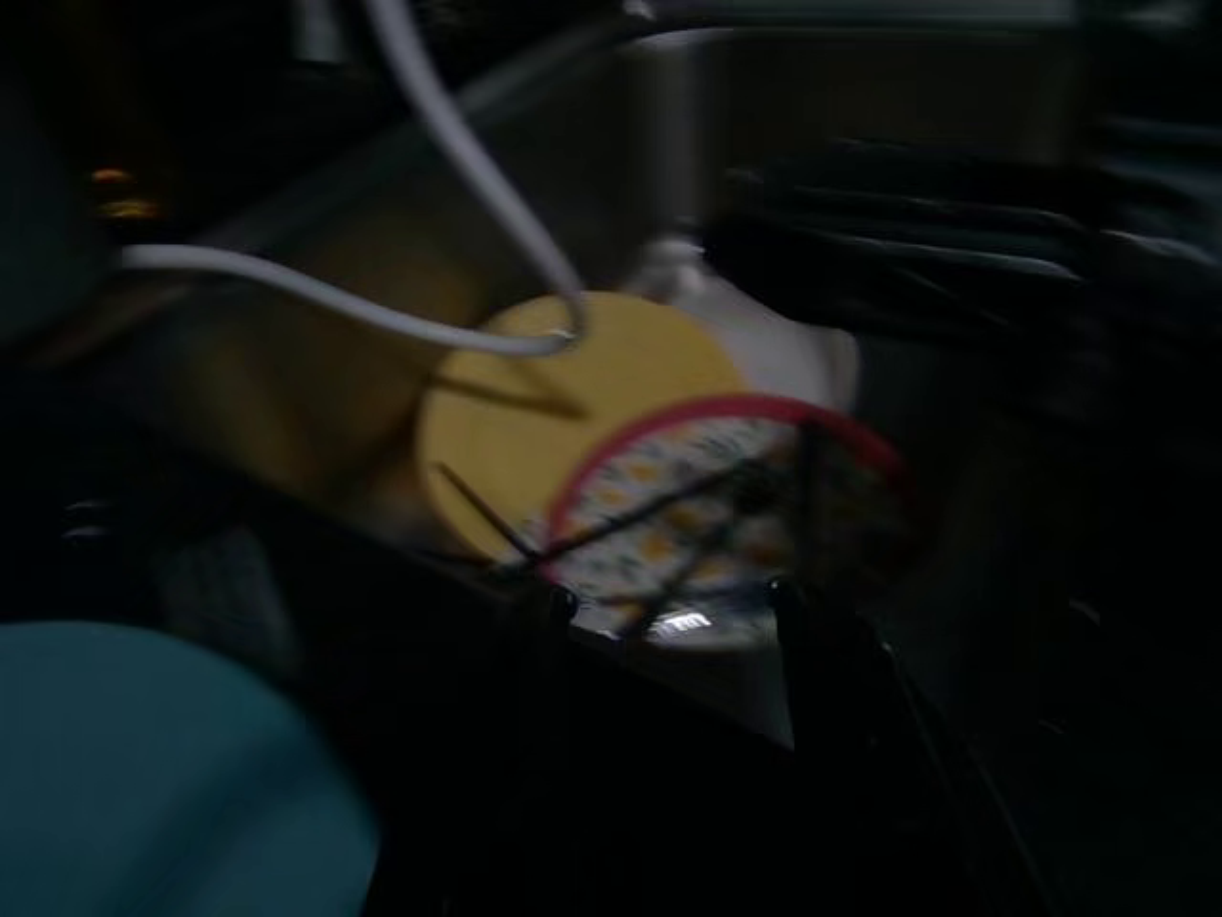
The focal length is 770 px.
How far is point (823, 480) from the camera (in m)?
0.426
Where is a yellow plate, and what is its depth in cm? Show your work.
Location: (510, 421)
Opposite edges: (426, 490), (682, 313)
Apparent span = √((682 - 426)² + (490 - 313)²) = 311 px
True span ≈ 20.5 cm
Depth = focal length × true span / apparent span = 770 × 20.5 / 311 = 50.8 cm
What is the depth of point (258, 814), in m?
0.140
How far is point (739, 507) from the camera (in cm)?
42.6
